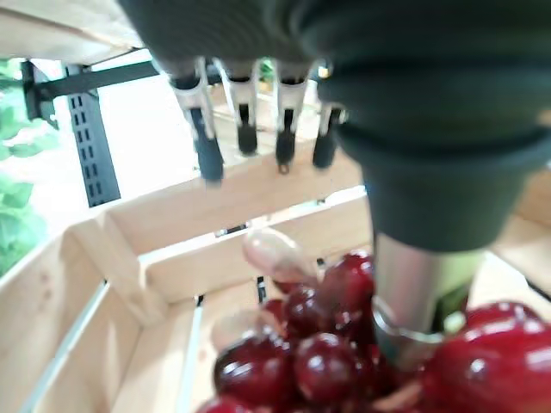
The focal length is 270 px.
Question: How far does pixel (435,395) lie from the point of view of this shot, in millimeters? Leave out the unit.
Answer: 84

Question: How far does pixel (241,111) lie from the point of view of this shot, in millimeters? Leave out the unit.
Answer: 156

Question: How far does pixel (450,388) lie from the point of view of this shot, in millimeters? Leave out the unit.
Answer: 80

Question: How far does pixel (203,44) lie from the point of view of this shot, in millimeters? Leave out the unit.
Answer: 73

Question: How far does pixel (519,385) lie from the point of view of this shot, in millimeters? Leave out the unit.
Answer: 70

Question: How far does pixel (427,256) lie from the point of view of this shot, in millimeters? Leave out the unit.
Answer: 69

